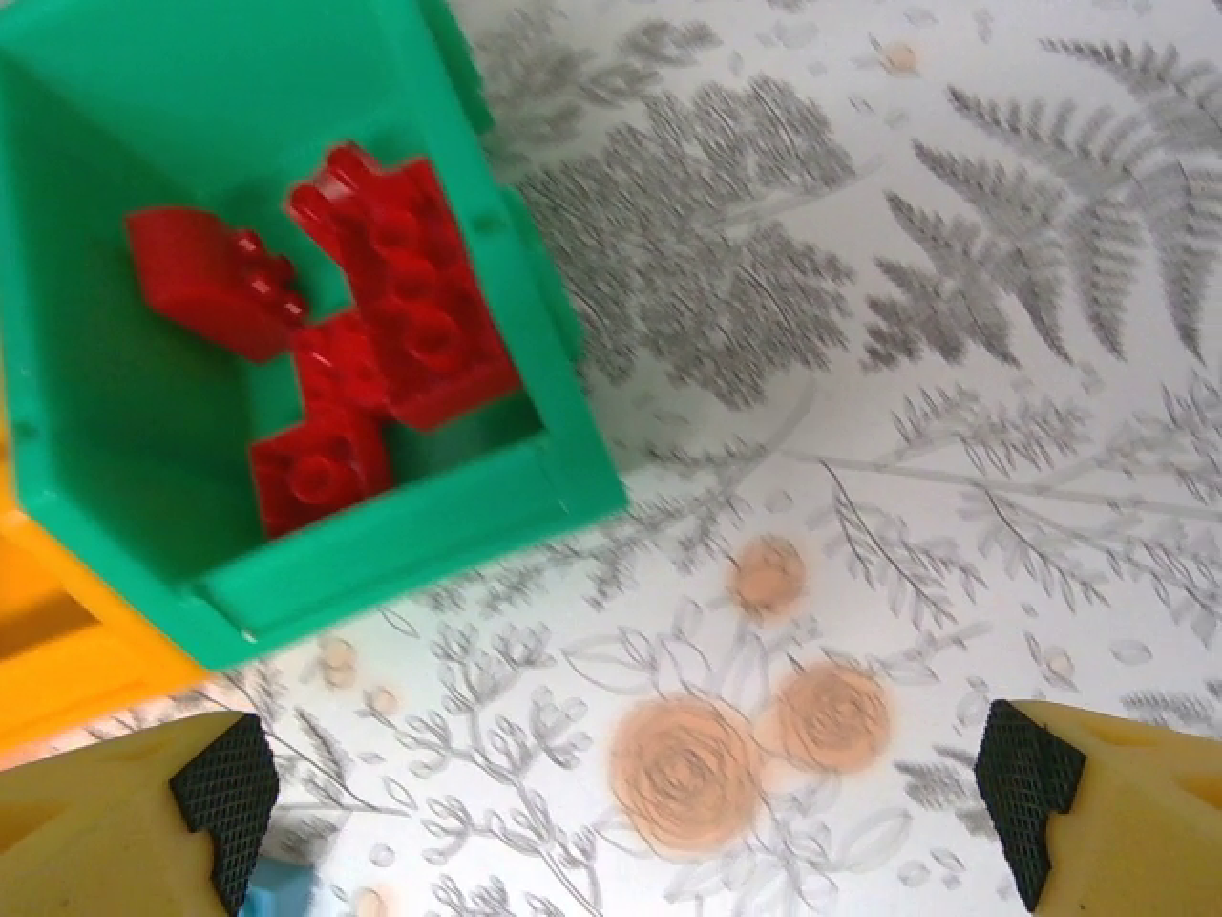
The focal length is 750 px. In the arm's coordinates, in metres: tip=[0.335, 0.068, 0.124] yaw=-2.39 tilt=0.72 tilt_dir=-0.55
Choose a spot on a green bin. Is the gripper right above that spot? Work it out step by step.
Green bin: at (422, 553)
Spot straight below the gripper: (716, 691)
Error right in the image ≈ -0.068 m
Error up in the image ≈ 0.035 m
Image right, in the arm's axes = (cos(yaw), sin(yaw)) = (cos(-2.39), sin(-2.39)) = (-0.731, -0.683)
Image up, in the arm's axes = (-sin(yaw), cos(yaw)) = (0.683, -0.731)
Move = error right × image right + error up × image up = -0.068 × (-0.731, -0.683) + 0.035 × (0.683, -0.731) = (0.074, 0.021) m
Target = tip + move = (0.335, 0.068) + (0.074, 0.021) = (0.409, 0.089) m
Distance to move = √(0.074² + 0.021²) = 0.077 m
Lined up (within 0.02 m)? 0.077 ≥ 0.02, so no
